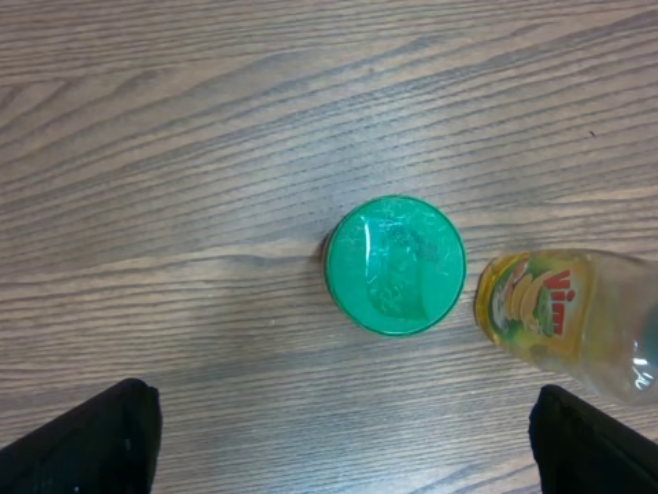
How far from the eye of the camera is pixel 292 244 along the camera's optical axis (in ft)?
0.94

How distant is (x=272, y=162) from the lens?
0.29 meters

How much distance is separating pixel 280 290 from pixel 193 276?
0.06 m

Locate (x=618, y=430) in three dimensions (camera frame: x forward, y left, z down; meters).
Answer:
(0.071, -0.047, 0.030)

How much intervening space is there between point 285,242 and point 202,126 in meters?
0.09

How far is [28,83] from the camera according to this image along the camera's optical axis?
0.28 meters

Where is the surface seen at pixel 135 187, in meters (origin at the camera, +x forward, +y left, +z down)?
(0.285, 0.123, -0.038)

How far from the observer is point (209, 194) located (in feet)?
0.94

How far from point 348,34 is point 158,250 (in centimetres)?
18.6

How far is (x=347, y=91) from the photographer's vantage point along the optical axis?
29.0 cm

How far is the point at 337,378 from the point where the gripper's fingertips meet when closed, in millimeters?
197

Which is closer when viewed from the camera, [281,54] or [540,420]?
[540,420]

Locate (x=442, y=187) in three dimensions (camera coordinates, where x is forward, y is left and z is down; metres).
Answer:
(0.290, -0.074, -0.039)

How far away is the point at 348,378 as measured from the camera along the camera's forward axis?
286mm

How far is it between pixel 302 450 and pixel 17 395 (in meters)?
0.18

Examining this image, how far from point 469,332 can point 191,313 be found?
179 mm

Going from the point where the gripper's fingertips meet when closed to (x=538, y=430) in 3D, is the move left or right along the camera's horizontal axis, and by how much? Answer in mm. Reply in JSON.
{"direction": "right", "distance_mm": 42}

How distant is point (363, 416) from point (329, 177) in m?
0.15

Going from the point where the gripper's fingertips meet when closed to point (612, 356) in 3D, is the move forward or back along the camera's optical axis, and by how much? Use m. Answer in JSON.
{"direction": "forward", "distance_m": 0.065}

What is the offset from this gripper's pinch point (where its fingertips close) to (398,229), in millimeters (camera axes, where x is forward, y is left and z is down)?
(110, -30, -42)

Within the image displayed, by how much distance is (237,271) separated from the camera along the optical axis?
11.22 inches

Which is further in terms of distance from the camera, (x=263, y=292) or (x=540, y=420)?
(x=263, y=292)

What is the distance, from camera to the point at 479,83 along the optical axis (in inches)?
11.53

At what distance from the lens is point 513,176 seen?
0.957 ft

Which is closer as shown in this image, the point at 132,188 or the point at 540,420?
the point at 540,420
